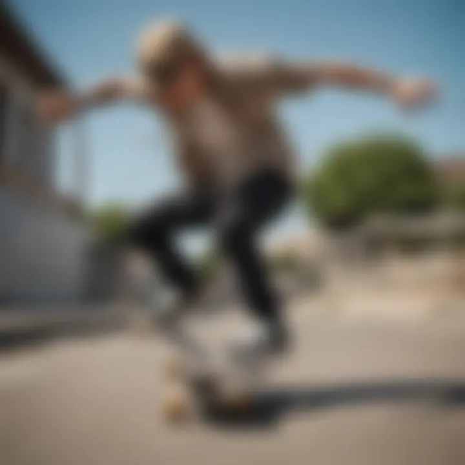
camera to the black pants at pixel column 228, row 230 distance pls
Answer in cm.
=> 286 centimetres
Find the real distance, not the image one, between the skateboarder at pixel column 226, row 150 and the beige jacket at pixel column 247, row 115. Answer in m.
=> 0.16 metres
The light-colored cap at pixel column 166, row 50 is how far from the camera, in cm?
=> 267 centimetres
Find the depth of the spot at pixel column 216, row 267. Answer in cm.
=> 297 centimetres
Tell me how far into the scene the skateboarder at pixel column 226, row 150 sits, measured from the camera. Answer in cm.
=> 287 centimetres
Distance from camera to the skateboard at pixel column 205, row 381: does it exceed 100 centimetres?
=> yes
